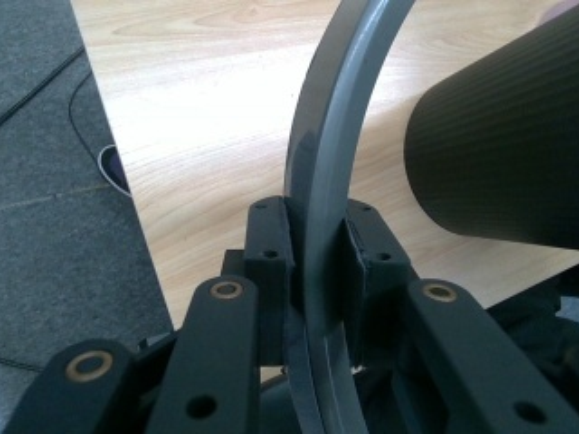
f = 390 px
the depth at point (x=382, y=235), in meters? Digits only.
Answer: 0.088
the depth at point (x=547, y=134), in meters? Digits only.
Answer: 0.289
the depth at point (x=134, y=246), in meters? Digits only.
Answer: 0.952
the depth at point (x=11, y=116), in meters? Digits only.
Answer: 0.862
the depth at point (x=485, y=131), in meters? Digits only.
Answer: 0.342
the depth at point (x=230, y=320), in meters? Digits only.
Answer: 0.066
